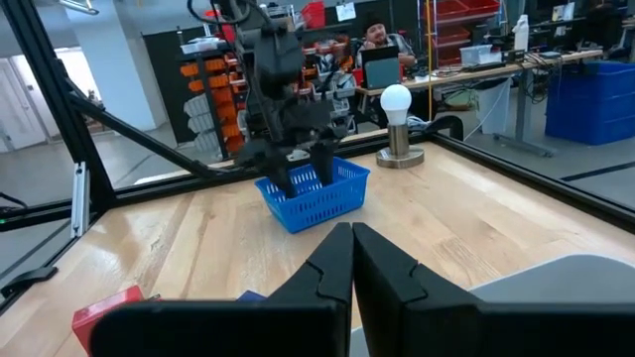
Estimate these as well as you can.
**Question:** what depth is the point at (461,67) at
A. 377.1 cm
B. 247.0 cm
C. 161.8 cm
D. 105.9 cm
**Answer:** B. 247.0 cm

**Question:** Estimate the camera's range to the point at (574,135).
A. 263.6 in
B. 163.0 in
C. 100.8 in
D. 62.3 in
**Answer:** C. 100.8 in

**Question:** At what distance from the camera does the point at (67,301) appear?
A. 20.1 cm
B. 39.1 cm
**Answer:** B. 39.1 cm

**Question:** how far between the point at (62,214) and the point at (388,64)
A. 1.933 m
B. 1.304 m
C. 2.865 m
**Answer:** A. 1.933 m

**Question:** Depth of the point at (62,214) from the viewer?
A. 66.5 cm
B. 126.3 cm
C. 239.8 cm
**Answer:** A. 66.5 cm

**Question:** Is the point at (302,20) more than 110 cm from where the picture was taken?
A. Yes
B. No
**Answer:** A. Yes

